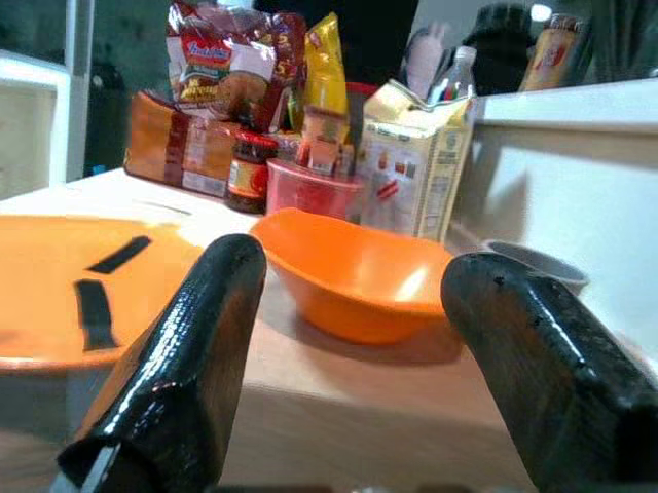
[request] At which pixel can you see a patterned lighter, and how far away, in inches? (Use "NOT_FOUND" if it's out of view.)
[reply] NOT_FOUND
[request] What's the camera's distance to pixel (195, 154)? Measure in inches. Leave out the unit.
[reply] 24.8
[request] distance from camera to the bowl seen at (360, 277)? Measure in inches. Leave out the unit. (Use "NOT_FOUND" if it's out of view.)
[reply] 16.2
